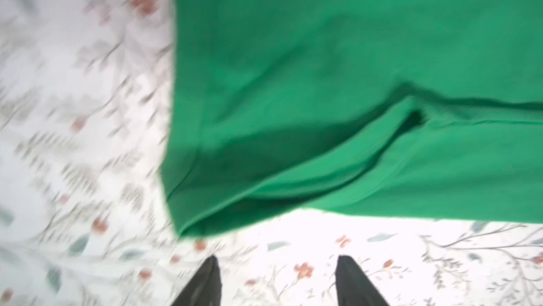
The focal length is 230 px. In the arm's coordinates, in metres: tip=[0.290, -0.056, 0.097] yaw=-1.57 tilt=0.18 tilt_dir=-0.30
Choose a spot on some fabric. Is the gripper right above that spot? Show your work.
Fabric: pixel (406, 72)
Where the gripper would land: (273, 175)
Gap right in the picture ≈ 0.096 m
Gap up in the picture ≈ 0.068 m
Picture right, in the arm's axes = (cos(yaw), sin(yaw)) = (cos(-1.57), sin(-1.57)) = (0.001, -1.000)
Picture up, in the arm's axes = (-sin(yaw), cos(yaw)) = (1.000, 0.001)
Move = gap right · picture right + gap up · picture up = 0.096 · (0.001, -1.000) + 0.068 · (1.000, 0.001) = (0.068, -0.096) m
Target = tip + move = (0.290, -0.056) + (0.068, -0.096) = (0.358, -0.152) m
Distance to move = √(0.068² + (-0.096)²) = 0.118 m
Lined up (within 0.02 m)? 0.118 ≥ 0.02, so no
